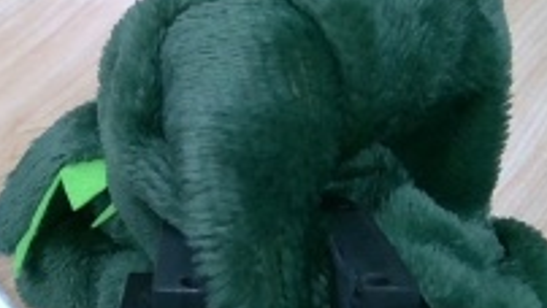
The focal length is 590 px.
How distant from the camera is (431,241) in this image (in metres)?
0.104

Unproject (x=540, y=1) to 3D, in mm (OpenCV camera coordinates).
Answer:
(174, -100, 423)

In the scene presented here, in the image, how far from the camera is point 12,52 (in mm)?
401

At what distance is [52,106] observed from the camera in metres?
0.379

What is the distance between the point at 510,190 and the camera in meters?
0.354

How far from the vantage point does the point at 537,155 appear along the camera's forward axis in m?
0.366

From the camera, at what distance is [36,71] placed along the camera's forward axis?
39.3cm

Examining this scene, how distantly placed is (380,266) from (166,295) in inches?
1.12

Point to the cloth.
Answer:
[304,114]

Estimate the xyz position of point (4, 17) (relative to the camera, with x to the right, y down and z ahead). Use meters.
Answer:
(-0.196, -0.100, 0.417)

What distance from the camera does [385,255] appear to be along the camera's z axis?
8.2 cm

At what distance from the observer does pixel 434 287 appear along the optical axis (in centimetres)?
9.8
